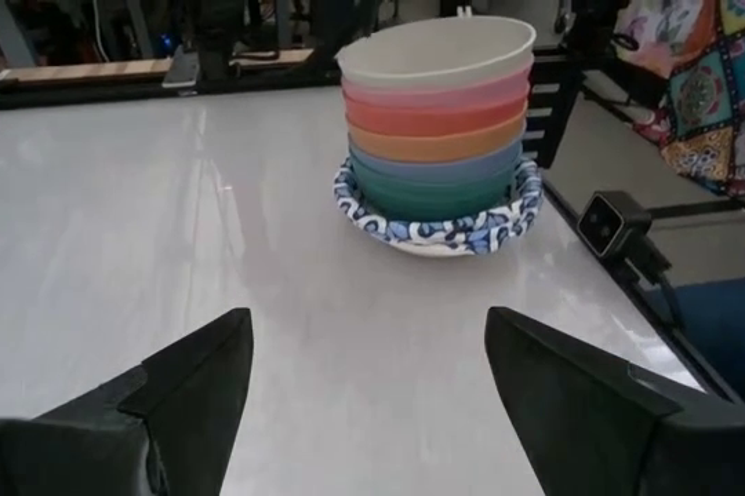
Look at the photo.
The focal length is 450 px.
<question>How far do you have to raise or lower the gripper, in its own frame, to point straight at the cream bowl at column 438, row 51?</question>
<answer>up by 9.1 cm</answer>
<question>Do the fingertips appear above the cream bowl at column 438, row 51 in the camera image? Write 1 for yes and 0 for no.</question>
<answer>0</answer>
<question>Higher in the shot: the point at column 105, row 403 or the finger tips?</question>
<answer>the finger tips</answer>
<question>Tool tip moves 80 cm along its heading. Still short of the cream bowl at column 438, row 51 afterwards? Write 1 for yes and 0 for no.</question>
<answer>0</answer>
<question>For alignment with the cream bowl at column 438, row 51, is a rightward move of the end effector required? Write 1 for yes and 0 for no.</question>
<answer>1</answer>
